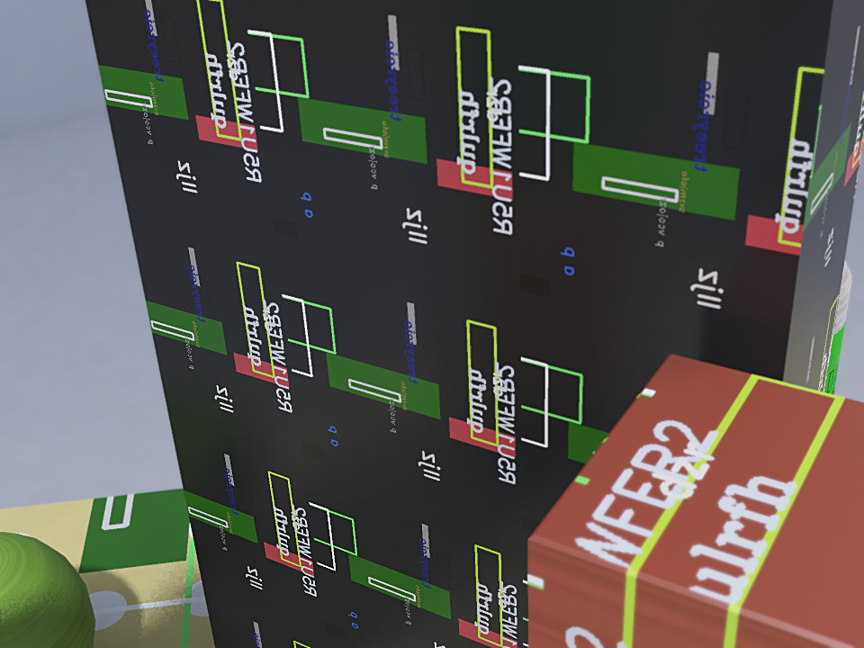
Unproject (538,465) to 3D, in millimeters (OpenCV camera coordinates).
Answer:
(29, 38, 304)

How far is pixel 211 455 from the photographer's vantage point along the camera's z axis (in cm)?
37.8

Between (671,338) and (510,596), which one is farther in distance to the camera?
(510,596)

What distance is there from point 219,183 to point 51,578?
17.3cm

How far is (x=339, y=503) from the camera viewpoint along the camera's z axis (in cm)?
35.5

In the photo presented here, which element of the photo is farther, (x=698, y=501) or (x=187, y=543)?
(x=187, y=543)

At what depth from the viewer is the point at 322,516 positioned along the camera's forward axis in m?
0.362

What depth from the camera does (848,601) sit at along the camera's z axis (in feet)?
0.604

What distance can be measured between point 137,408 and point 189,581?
5.373ft

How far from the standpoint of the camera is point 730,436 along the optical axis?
224 millimetres

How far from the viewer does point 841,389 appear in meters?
2.009

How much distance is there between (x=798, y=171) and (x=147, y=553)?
0.362 m

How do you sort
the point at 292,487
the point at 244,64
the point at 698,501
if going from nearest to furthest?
the point at 698,501, the point at 244,64, the point at 292,487

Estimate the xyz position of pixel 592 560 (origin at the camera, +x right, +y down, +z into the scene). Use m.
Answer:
(0.028, 0.041, 0.196)

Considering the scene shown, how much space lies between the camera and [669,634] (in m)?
0.195

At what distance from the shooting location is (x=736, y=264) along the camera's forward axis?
246 millimetres

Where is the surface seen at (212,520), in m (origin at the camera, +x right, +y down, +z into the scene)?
(-0.077, 0.069, 0.396)

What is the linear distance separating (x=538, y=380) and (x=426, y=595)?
3.93 inches

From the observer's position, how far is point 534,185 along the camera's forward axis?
0.263 metres

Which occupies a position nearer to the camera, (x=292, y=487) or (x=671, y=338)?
(x=671, y=338)

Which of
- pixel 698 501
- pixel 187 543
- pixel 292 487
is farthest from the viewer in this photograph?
pixel 187 543

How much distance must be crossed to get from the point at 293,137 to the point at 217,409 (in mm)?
109
